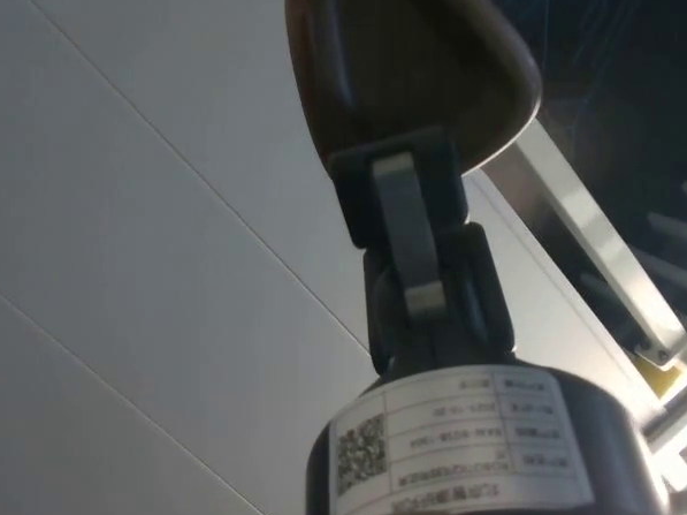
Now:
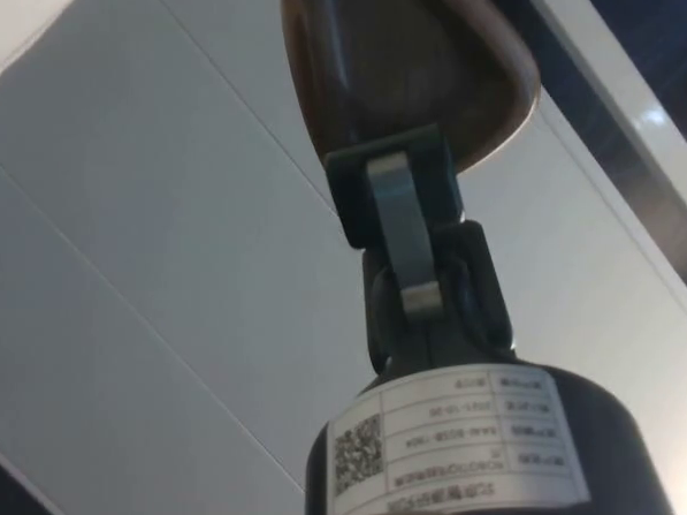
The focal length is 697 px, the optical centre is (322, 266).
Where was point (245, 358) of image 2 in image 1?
[126, 334]
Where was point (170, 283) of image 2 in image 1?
[38, 265]
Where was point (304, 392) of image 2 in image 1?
[189, 361]
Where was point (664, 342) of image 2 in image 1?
[514, 280]
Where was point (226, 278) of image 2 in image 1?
[98, 255]
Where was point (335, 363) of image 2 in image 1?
[218, 330]
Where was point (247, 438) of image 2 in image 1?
[135, 413]
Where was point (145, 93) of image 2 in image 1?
out of view
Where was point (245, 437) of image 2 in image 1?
[132, 412]
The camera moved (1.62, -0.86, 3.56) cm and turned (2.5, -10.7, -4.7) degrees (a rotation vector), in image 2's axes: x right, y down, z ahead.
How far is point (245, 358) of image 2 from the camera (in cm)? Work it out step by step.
In image 1: (126, 334)
Lens distortion: small
Without the rotation = (126, 334) rotated by (-2.5, 10.7, 4.7) degrees = (254, 351)
Shift in x = 254 - 245 = 9 px, too small to triangulate
Depth ~ 142.7 cm
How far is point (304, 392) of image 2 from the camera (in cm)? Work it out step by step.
In image 1: (189, 361)
Lens distortion: small
Without the rotation = (189, 361) rotated by (-2.5, 10.7, 4.7) degrees = (312, 384)
Shift in x = 312 - 304 = 8 px, too small to triangulate
Depth ~ 145.7 cm
